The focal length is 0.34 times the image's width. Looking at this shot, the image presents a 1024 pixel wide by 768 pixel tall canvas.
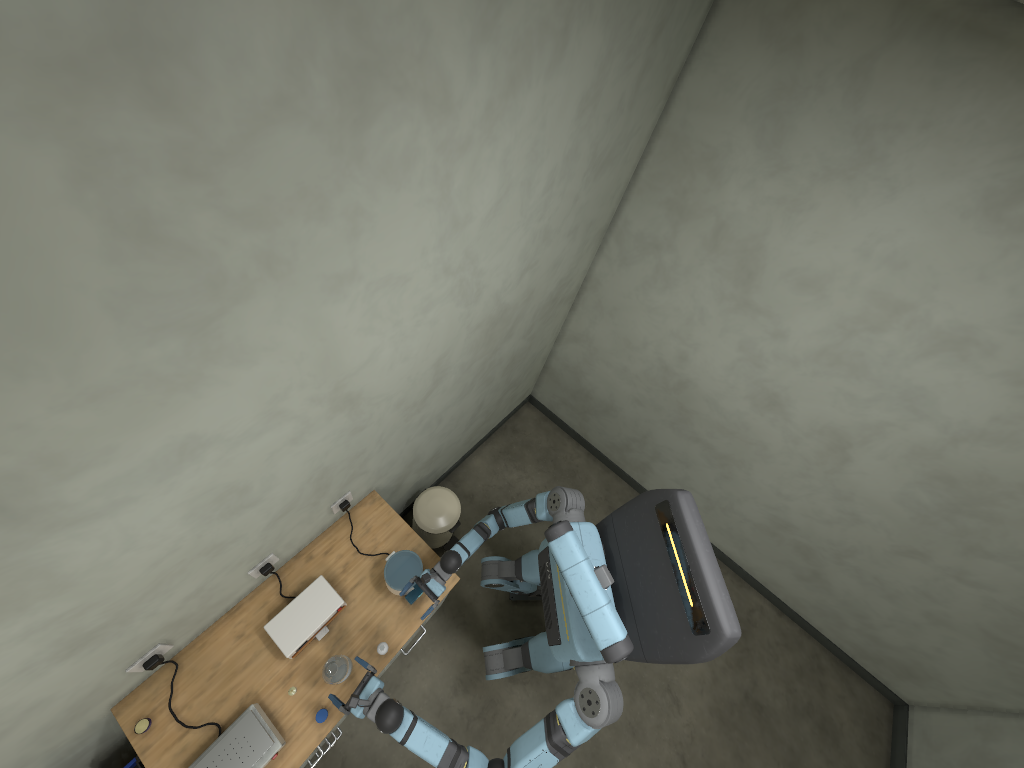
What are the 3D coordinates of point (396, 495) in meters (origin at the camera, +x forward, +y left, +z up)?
(1.967, 0.590, -0.569)

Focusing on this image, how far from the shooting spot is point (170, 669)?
1198mm

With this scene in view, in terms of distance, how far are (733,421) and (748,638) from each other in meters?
1.447

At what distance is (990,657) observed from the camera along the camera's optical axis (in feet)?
5.904

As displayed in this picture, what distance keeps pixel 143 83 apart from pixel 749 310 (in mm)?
1872

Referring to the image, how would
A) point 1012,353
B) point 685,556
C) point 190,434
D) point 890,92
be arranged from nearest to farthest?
point 190,434 < point 685,556 < point 890,92 < point 1012,353

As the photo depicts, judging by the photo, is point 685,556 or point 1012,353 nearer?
point 685,556

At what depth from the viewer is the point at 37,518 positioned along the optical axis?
0.597 meters

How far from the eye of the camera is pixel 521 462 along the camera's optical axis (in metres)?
2.705

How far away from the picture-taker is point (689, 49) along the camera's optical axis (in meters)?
1.304

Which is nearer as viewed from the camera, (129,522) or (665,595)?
(129,522)

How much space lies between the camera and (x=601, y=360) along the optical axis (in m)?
2.328

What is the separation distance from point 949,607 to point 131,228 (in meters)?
3.082

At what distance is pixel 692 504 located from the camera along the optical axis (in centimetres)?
103.4

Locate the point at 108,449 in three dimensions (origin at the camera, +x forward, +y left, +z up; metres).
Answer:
(0.614, 0.644, -0.104)

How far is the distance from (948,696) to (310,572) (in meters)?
3.293

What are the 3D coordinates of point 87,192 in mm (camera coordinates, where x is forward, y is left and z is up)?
(412, 454, 205)

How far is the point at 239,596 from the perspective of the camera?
131.4 centimetres

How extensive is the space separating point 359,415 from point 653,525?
3.027 feet

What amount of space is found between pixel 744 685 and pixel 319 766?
7.300 feet

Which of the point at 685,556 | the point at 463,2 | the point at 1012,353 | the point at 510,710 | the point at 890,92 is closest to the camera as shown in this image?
the point at 463,2

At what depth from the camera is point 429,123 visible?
69.0 centimetres

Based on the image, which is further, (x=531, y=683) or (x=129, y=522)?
(x=531, y=683)
